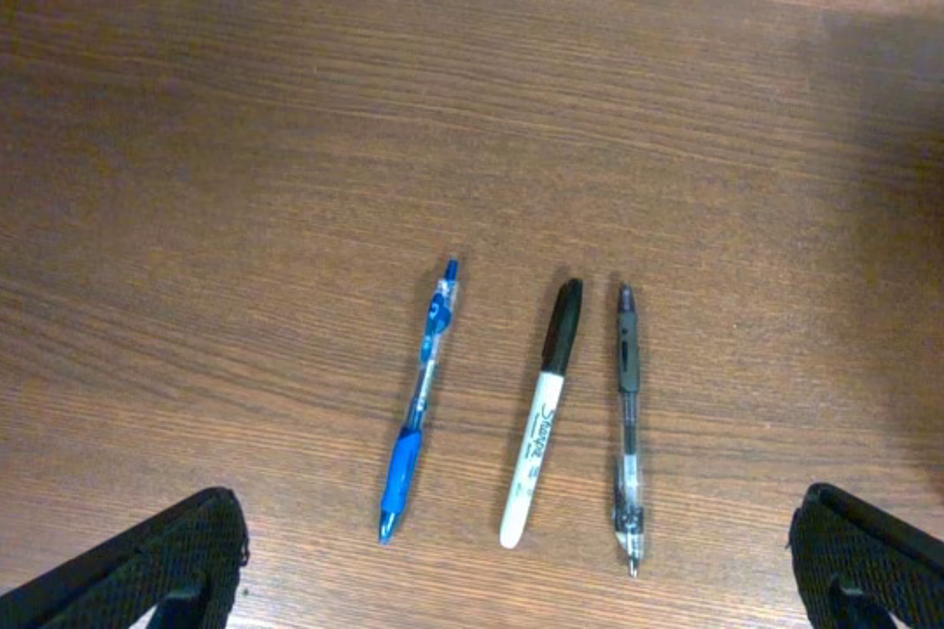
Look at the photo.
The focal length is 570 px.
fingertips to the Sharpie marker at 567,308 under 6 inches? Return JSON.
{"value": false}
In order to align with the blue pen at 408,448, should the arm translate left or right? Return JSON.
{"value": "left"}
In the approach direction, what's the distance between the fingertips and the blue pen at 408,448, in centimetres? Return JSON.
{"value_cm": 15}
